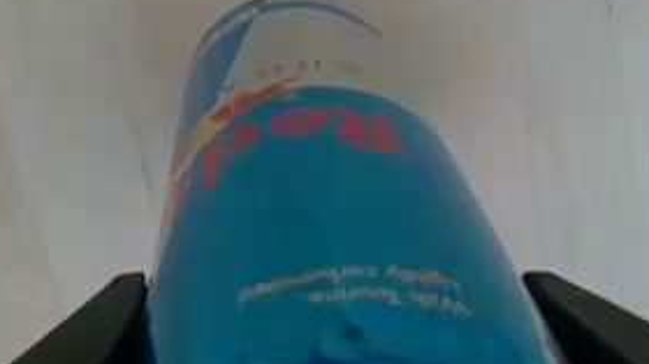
Q: Give me the range from the camera to the slim blue-and-silver energy-drink can at column 307, row 272.
A: 3.0 in
Q: Next: depth of the spot at column 527, row 216 minus depth of the spot at column 297, row 323.
A: 5.7 in
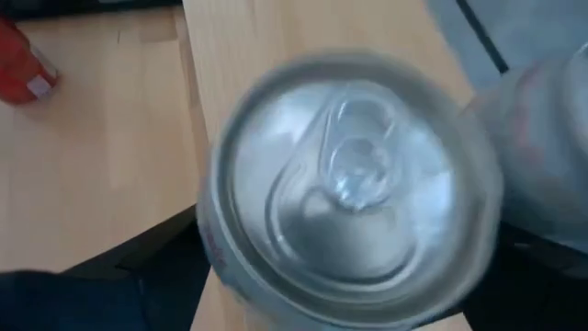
Q: Give me the range from the camera to the spot at column 290, row 176.
A: 2.9 in
Q: Next: depth of the spot at column 260, row 37 minus depth of the spot at column 378, row 308.
A: 6.0 in
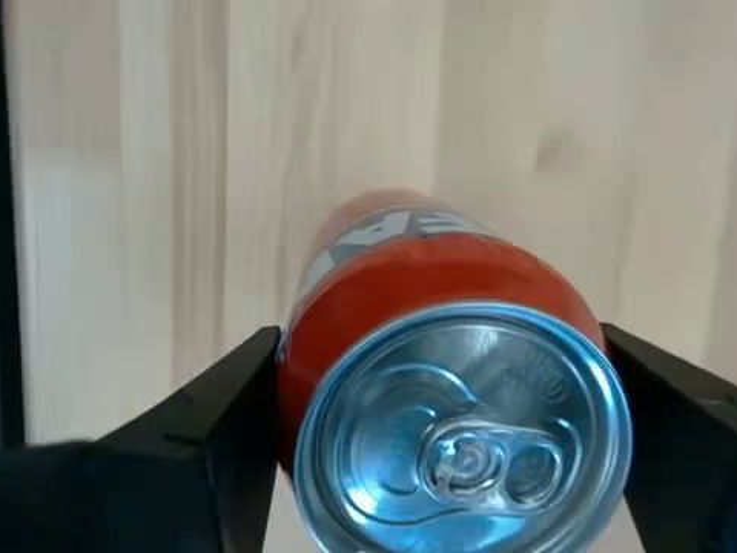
Q: Give me the range from the camera to the spot at column 138, row 298.
A: 9.2 in
Q: Next: depth of the spot at column 51, row 103 minus depth of the orange-red can at column 421, row 307.
A: 5.8 in
